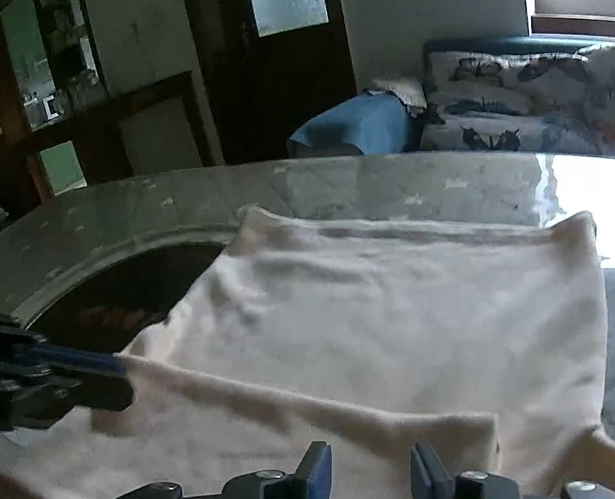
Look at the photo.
Query: Camera-to-surface at (128, 479) range? Report lengths in metres.
Result: ~0.20 m
Query: Looking at this photo, what's the depth of the surface at (544, 2)? Report lengths in metres.
Result: ~2.00 m
Query: Calculate the distance from the surface at (14, 68) to the surface at (21, 67). Report lengths in metres.
Result: ~0.12 m
